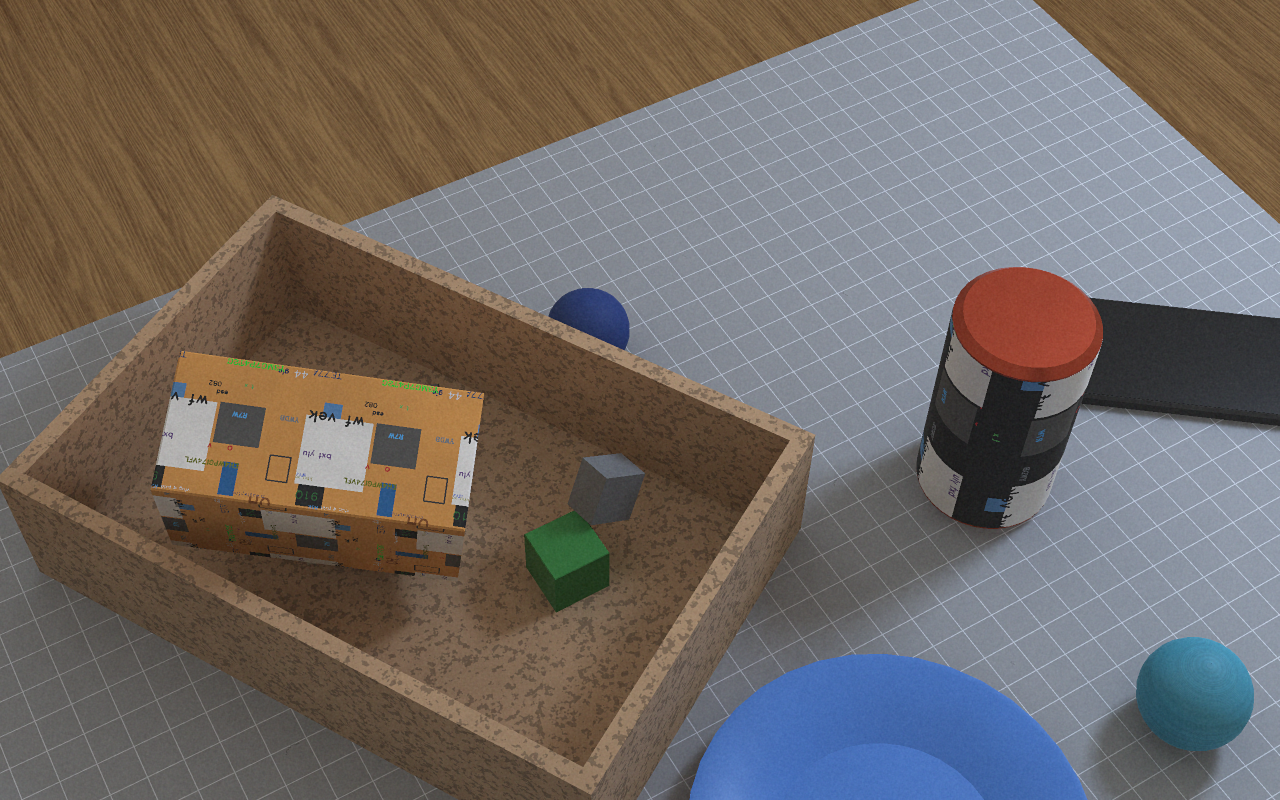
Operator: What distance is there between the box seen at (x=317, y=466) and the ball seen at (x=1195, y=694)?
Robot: 38.1 cm
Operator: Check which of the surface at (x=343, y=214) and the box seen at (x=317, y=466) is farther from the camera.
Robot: the surface at (x=343, y=214)
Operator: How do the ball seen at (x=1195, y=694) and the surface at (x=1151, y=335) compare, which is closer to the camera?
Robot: the ball seen at (x=1195, y=694)
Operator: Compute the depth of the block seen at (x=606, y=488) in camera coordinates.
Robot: 78.9 cm
